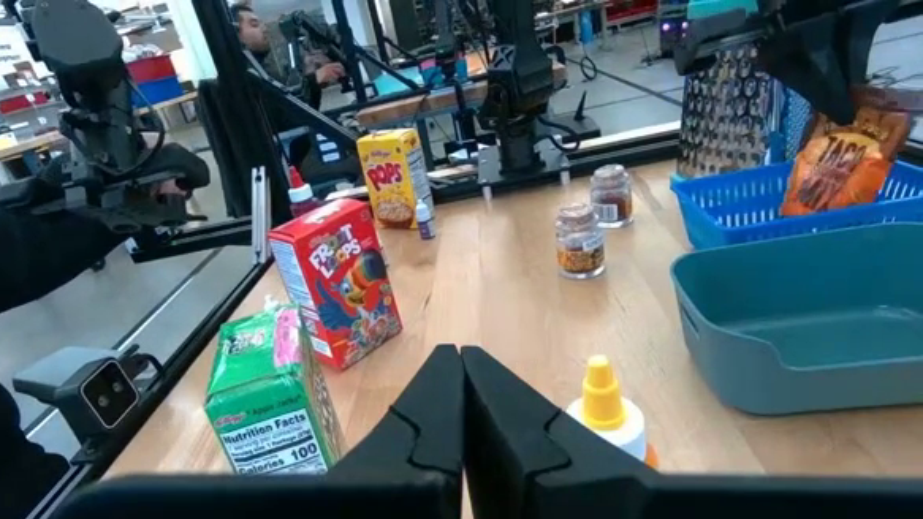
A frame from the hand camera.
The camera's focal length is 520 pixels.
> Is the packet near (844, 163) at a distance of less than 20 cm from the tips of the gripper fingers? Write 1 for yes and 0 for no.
0
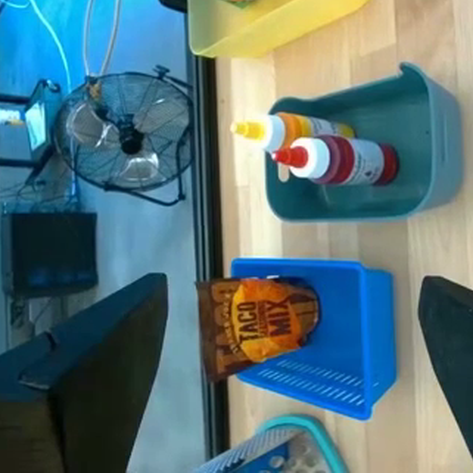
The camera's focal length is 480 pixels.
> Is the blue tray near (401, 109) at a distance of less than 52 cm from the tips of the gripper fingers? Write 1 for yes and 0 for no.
1
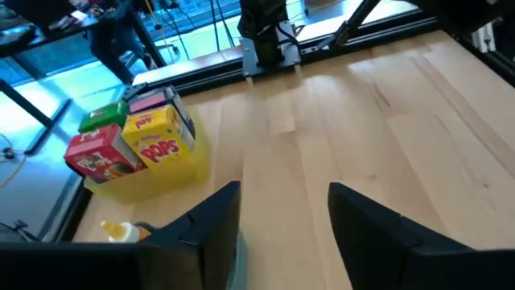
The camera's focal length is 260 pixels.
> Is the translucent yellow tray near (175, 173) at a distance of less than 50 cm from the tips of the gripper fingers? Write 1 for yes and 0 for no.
1
